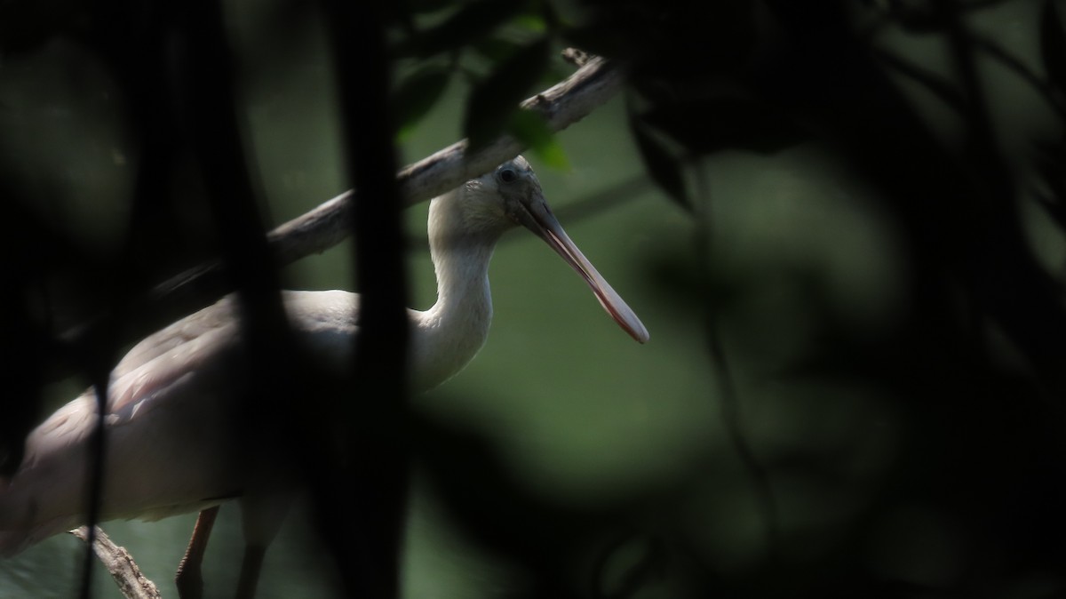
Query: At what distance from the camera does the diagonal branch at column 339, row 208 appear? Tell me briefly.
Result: Approximately 1.49 m.
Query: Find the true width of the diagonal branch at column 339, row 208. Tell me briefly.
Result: About 0.03 m.
